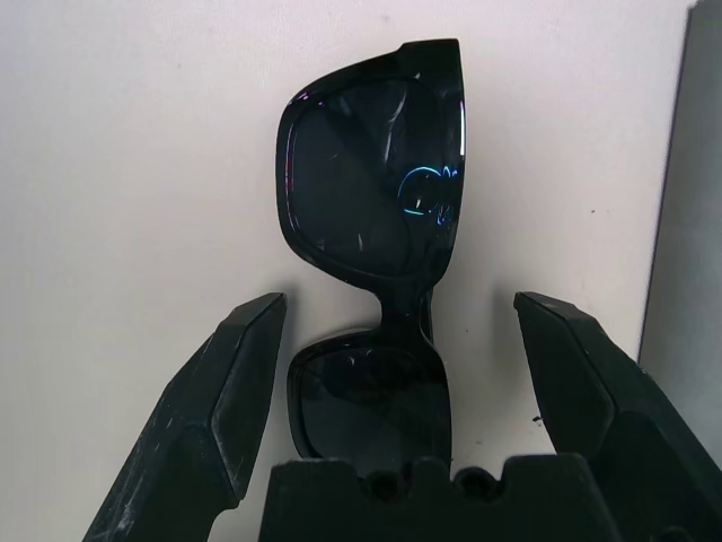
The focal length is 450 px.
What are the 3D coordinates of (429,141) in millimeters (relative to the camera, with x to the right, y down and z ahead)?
(18, -31, 107)

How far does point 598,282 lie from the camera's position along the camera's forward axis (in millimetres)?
150

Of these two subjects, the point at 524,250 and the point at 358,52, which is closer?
the point at 358,52

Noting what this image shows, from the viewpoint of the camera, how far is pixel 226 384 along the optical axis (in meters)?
0.08

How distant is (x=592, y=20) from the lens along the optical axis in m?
0.13

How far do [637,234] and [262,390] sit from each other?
0.427 feet

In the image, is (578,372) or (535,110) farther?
(535,110)

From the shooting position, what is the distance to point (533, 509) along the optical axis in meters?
0.06

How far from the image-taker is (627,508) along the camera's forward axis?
0.07 m

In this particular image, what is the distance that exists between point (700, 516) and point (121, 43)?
0.509 ft

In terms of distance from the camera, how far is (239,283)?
137 millimetres

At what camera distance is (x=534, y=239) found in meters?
0.14

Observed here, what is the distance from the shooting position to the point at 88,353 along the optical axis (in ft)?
0.45

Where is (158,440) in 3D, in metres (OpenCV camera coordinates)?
(-0.031, 0.027, 0.070)

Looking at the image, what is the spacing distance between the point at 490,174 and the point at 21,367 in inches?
6.17

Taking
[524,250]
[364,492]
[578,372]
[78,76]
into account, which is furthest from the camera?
[524,250]

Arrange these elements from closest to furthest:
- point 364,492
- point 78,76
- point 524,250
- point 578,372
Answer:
1. point 364,492
2. point 578,372
3. point 78,76
4. point 524,250

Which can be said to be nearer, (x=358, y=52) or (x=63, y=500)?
(x=358, y=52)

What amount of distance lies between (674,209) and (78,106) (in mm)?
182

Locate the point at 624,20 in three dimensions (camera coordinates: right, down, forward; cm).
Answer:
(7.9, -7.2, 12.9)

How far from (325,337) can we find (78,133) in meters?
0.09

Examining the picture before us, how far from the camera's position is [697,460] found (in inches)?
2.62

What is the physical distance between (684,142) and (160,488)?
167mm
